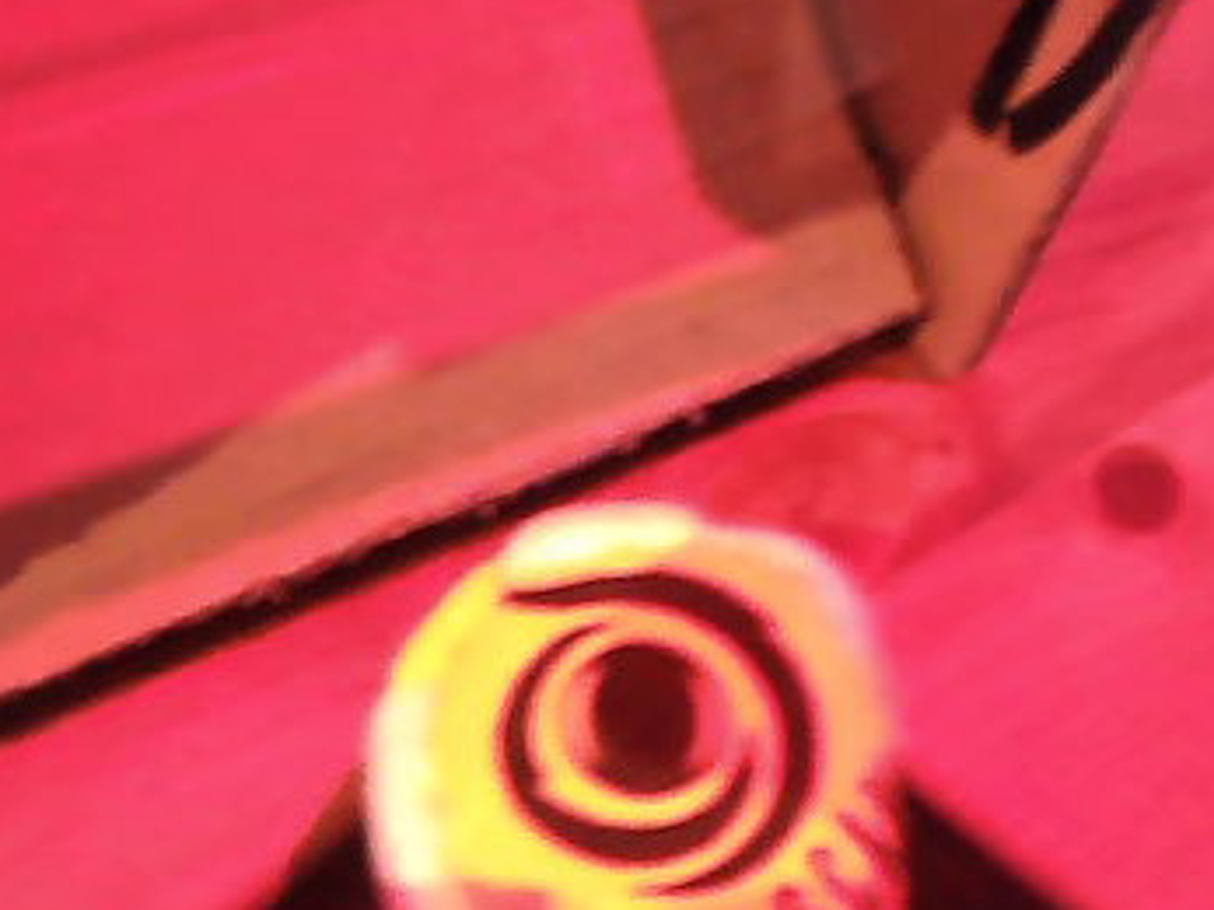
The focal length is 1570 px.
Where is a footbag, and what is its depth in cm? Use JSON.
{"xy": [641, 887], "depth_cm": 9.3}
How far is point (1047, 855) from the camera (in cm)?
15.2
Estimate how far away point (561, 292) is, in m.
0.161
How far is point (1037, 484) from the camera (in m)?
0.177
